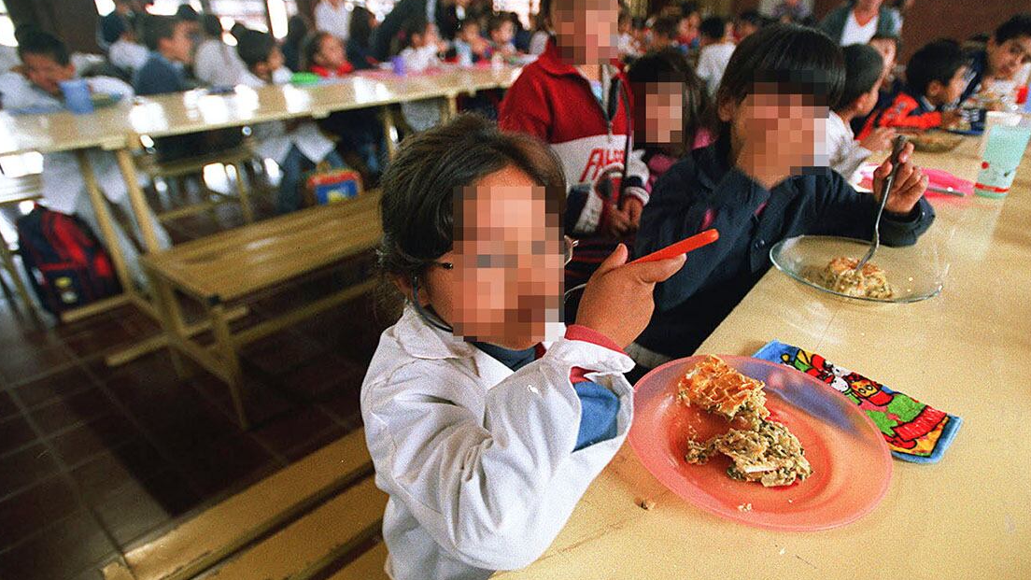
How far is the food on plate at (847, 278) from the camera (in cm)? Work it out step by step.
Endpoints: (811, 274), (894, 292)
True span ≈ 17.7 cm
Span in the image = √((894 - 811)² + (292 - 274)²) = 85 px
Focal length ≈ 550 px
Depth = focal length × true span / span in the image = 550 × 17.7 / 85 = 114.5 cm
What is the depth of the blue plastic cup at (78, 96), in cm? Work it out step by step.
Endpoints: (72, 79), (81, 113)
True span ≈ 17.3 cm
Span in the image = √((81 - 72)² + (113 - 79)²) = 35 px
Depth = focal length × true span / span in the image = 550 × 17.3 / 35 = 271.9 cm
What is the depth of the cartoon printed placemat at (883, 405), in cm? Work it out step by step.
Endpoints: (753, 356), (951, 444)
True span ≈ 31.8 cm
Span in the image = √((951 - 753)² + (444 - 356)²) = 217 px
Depth = focal length × true span / span in the image = 550 × 31.8 / 217 = 80.6 cm
